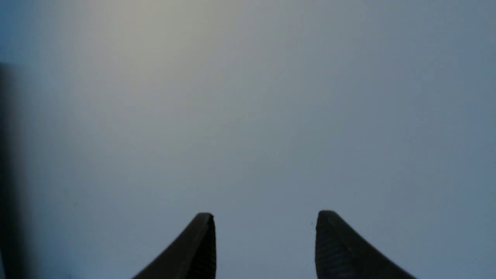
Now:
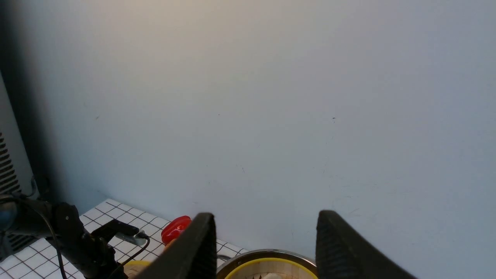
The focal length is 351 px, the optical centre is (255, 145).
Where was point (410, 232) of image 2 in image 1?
out of view
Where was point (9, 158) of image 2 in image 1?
out of view
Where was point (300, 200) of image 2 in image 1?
out of view
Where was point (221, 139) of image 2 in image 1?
hidden
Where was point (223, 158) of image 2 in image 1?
hidden
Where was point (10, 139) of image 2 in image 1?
out of view
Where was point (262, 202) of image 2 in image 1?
out of view
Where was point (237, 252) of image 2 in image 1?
out of view
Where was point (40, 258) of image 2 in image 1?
out of view
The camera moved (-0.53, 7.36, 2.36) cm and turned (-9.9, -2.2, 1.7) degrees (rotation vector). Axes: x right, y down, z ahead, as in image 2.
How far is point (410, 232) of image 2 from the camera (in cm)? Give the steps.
In image 1: out of view, so can't triangulate
Depth by eye ≈ 68.3 cm
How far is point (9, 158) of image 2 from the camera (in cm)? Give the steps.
In image 1: out of view, so can't triangulate
Depth by eye ≈ 113.2 cm
